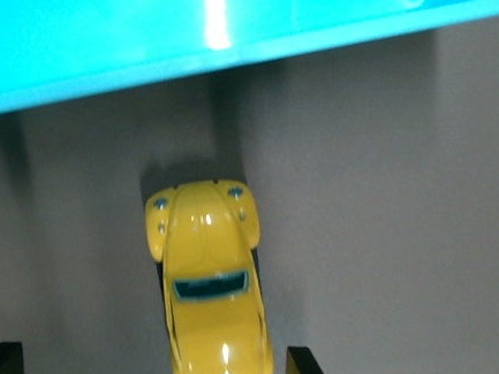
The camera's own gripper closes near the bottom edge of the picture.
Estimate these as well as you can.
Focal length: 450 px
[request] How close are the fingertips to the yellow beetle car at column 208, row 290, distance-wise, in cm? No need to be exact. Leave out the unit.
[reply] 4
